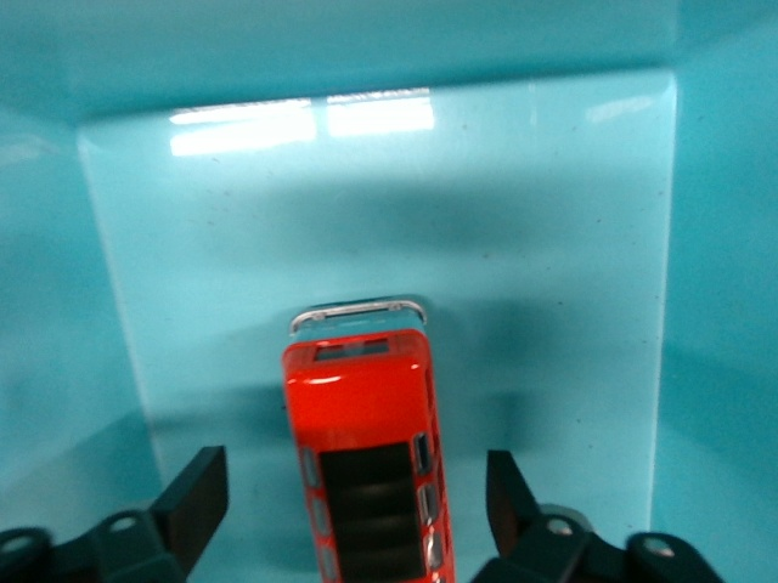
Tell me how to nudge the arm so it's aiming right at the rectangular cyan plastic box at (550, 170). right 2.7 inches / up 4.1 inches
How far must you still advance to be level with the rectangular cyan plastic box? 0.7 inches
